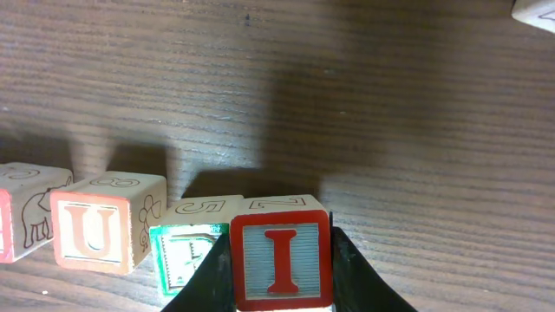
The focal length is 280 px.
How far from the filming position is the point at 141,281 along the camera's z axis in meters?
0.138

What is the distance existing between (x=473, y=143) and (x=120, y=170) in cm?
15.4

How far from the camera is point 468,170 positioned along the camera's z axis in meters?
0.117

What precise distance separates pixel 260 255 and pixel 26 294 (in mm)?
145

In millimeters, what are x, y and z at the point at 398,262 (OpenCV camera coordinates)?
(56, 49, 127)

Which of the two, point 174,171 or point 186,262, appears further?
point 174,171

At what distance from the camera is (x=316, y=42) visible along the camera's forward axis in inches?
4.41

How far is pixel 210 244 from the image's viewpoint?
9.7cm

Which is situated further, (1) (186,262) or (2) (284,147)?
(2) (284,147)

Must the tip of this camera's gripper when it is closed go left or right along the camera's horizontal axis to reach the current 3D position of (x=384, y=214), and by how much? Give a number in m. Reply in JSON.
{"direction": "right", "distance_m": 0.048}

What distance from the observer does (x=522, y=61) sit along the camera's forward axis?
4.24 inches

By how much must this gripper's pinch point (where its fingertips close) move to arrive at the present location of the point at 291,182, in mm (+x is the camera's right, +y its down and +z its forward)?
(8, -23, 29)

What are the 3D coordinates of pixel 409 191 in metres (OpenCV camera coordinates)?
(0.058, 0.016, 0.120)

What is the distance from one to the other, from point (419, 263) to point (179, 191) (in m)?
0.113

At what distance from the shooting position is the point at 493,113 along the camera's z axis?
112mm

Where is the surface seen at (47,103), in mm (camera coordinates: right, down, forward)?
(-102, -23, 125)

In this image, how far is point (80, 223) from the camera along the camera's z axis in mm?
102

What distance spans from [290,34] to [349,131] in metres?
0.046

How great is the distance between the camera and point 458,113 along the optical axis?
0.113 metres

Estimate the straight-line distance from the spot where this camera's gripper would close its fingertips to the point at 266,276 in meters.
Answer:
0.010

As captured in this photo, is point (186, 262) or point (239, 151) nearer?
point (186, 262)

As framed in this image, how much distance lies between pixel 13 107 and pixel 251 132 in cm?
11.0

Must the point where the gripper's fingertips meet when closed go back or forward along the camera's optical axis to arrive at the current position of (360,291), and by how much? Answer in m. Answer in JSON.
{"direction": "back", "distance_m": 0.034}

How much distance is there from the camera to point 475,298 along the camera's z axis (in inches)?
5.00
